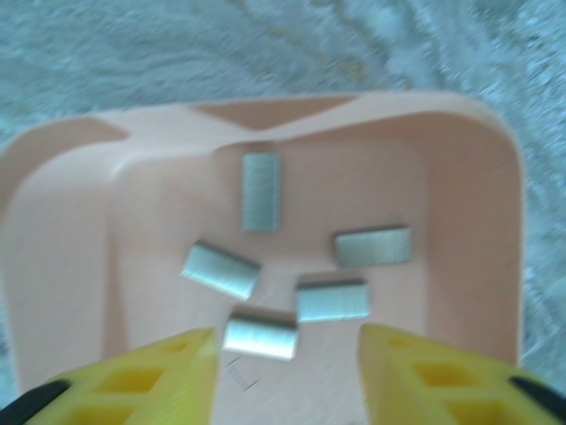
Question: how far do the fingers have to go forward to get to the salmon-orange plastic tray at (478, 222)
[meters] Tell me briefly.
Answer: Roughly 0.016 metres ahead of the tips.

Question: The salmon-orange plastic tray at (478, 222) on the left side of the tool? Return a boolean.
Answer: false

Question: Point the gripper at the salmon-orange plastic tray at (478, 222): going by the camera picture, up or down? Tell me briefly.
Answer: Up, as the camera sees it.

